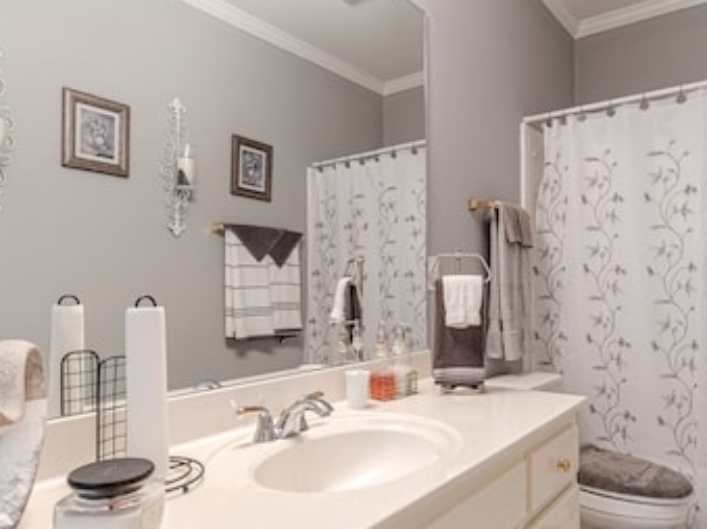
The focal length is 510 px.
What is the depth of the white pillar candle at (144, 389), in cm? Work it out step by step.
Endpoints: (152, 304), (156, 476)
Actual size ≈ 25.3 cm
Size in the image = sqrt((156 - 152)^2 + (476 - 304)^2) = 172 px
Distance = focal length * actual size / size in the image = 510 * 25.3 / 172 = 75.0 cm
